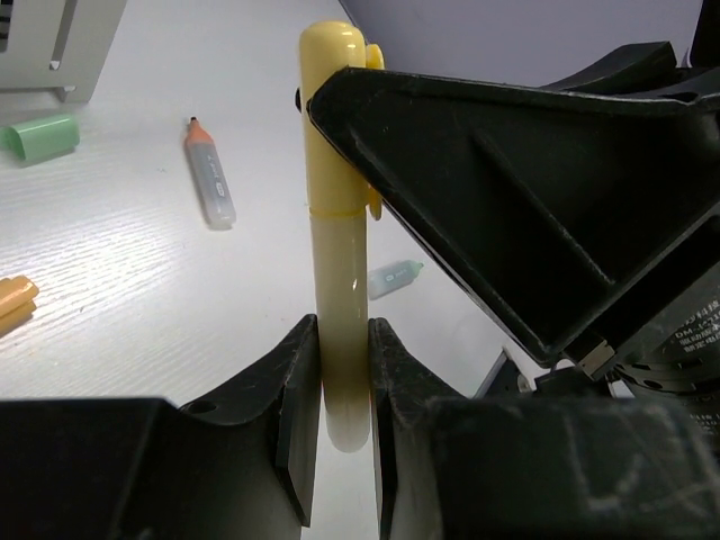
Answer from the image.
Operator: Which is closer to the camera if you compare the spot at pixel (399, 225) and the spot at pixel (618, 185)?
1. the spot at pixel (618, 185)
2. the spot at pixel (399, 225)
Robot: 1
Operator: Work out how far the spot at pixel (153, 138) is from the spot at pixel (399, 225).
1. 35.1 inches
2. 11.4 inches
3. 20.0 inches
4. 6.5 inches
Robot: 2
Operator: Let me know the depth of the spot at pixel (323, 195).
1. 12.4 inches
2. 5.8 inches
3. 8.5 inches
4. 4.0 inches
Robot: 4
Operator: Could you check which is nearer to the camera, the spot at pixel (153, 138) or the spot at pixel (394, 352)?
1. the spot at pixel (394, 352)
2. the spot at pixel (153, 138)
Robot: 1
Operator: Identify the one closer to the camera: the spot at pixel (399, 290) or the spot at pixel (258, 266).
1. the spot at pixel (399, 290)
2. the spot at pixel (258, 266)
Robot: 2
